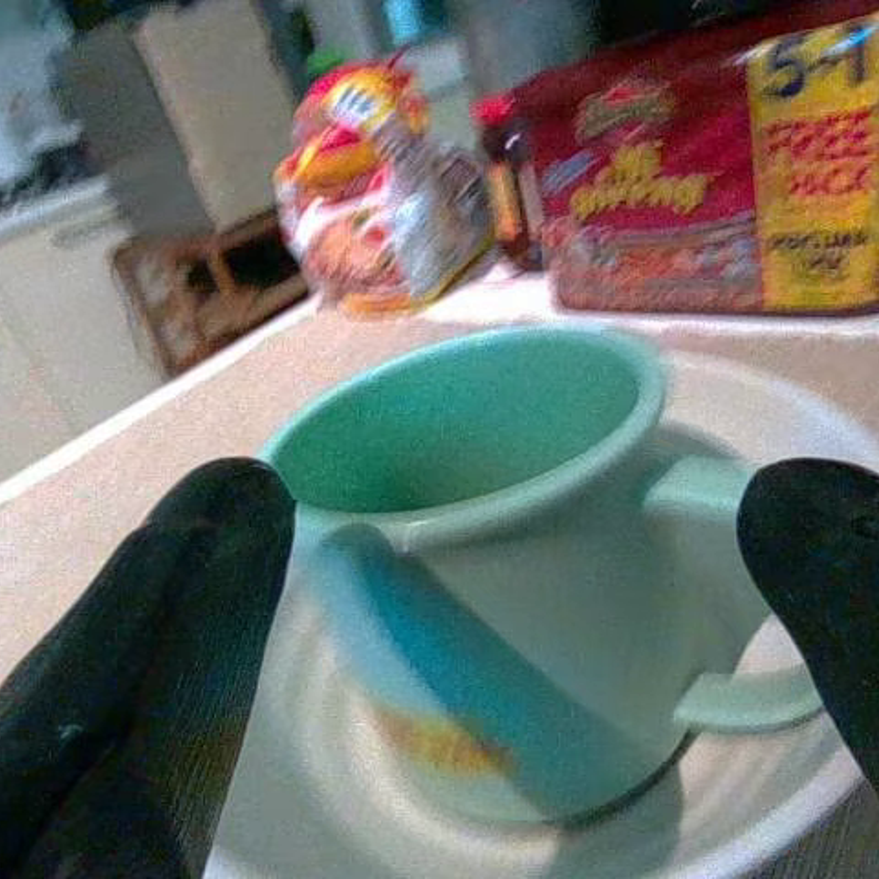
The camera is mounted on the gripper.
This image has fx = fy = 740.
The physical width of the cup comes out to 3 inches.
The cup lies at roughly 4 inches from the camera.
